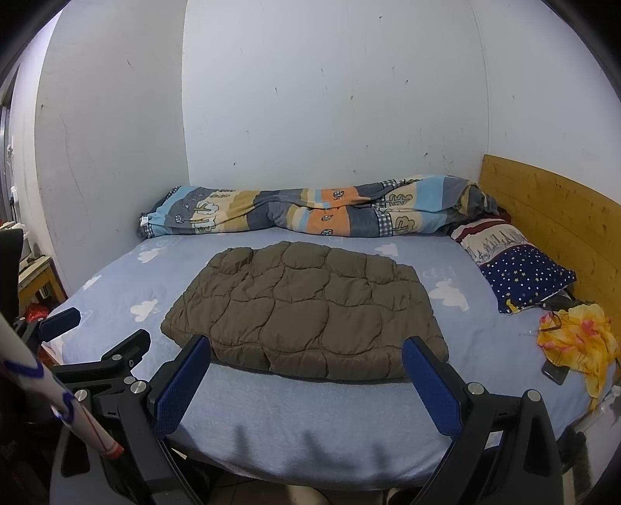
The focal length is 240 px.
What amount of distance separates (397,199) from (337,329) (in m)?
0.784

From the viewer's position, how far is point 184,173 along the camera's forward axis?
1.364m

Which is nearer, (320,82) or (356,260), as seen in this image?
(356,260)

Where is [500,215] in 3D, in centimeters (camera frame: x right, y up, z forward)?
(92.4, 25.7, 83.7)

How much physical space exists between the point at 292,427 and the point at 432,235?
94.7cm

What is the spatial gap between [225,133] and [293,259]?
3.964 feet

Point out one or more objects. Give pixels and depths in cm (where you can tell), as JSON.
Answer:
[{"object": "pillow", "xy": [520, 272]}, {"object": "olive quilted jacket", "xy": [303, 307], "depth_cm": 41.1}, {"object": "wooden headboard", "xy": [551, 202]}, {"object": "rolled striped blanket", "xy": [303, 210], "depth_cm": 96.7}, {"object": "yellow cloth", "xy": [578, 342]}]

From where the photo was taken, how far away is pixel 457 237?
88.2cm

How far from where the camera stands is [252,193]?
1.181m

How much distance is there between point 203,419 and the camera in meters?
0.315

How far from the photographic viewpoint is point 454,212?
85.6 centimetres

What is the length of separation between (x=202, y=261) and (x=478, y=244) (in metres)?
1.051

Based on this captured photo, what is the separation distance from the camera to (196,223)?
3.272 ft

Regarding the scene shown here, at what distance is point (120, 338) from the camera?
1.465 feet

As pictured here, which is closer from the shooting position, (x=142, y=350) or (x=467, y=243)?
(x=142, y=350)

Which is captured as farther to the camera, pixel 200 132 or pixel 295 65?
pixel 200 132

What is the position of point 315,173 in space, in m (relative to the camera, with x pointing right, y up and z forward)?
(0.053, 0.558, 1.326)

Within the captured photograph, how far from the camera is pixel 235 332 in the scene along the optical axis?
0.380 m
